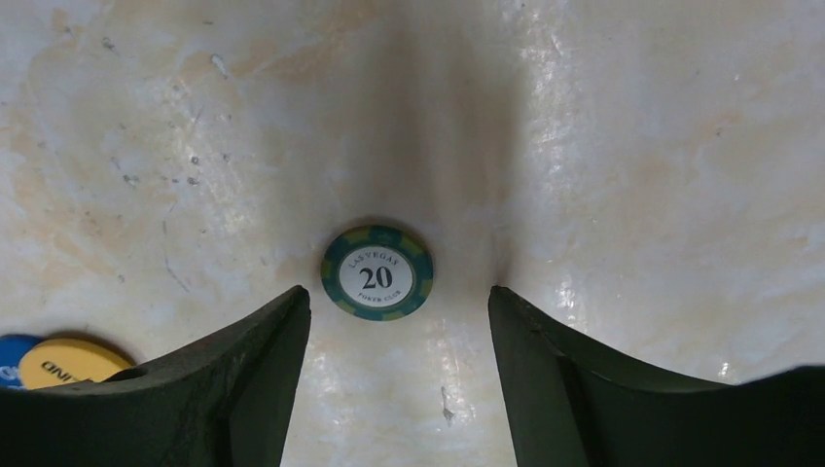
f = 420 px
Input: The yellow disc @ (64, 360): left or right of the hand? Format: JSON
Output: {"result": "left"}
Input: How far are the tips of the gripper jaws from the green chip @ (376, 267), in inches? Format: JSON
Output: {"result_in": 0.5}
